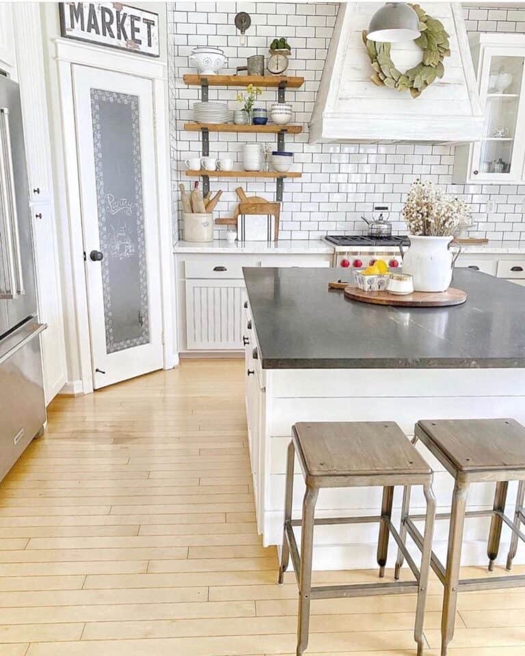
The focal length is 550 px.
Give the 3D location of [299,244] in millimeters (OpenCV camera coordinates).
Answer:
(310, -691, 4582)

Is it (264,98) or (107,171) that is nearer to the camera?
(107,171)

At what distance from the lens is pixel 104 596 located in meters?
1.96

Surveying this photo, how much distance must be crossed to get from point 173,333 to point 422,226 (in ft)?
8.28

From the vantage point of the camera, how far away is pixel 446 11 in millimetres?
3891

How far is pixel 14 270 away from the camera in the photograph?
105 inches

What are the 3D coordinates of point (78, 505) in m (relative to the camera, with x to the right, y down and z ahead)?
(-0.84, 0.81, 2.52)

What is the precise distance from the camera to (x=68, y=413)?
11.6ft

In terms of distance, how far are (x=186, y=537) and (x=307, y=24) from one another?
412cm

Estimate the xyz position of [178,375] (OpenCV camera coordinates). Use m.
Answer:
(-0.65, 0.37, 4.25)

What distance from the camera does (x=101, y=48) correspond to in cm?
351

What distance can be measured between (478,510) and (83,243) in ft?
9.37

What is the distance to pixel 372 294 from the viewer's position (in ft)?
7.96

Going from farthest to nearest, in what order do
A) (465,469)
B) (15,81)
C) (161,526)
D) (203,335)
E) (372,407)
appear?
(203,335) → (15,81) → (161,526) → (372,407) → (465,469)

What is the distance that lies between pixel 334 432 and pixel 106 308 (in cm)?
257

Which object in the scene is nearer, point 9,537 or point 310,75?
point 9,537

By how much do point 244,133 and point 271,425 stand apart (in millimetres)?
3468

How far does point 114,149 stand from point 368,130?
1.78 metres

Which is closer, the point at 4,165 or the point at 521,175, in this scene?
the point at 4,165

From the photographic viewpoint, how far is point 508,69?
14.6 ft

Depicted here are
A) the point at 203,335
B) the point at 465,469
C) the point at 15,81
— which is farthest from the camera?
the point at 203,335

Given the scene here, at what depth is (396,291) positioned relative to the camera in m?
2.41

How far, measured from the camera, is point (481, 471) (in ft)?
5.14
